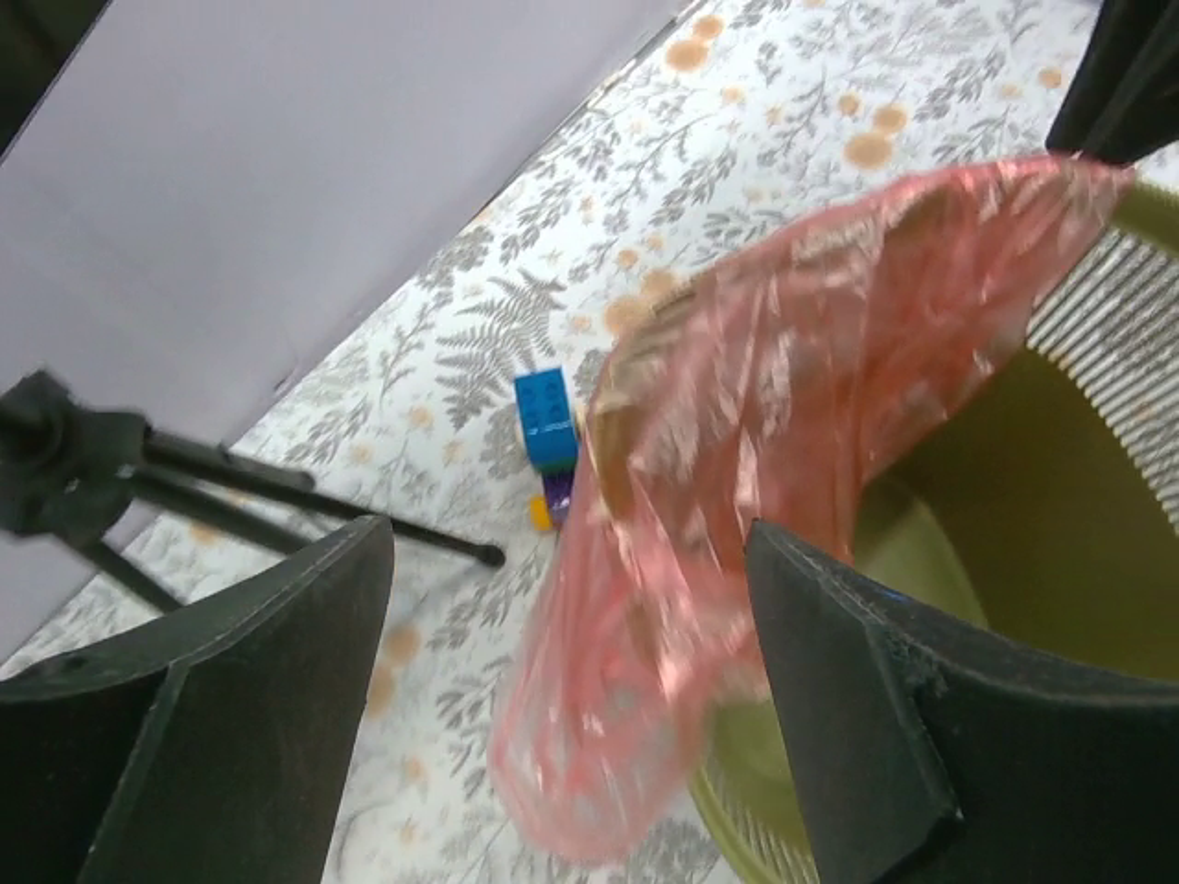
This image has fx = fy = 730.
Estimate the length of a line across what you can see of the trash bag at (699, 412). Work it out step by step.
True size ≈ 11.6 cm
Endpoints: (615, 352), (853, 523)
Apparent size = √((853 − 615)² + (523 − 352)²) = 293 px
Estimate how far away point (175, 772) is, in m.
0.07
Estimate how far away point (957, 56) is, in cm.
65.3
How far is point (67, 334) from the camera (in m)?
0.46
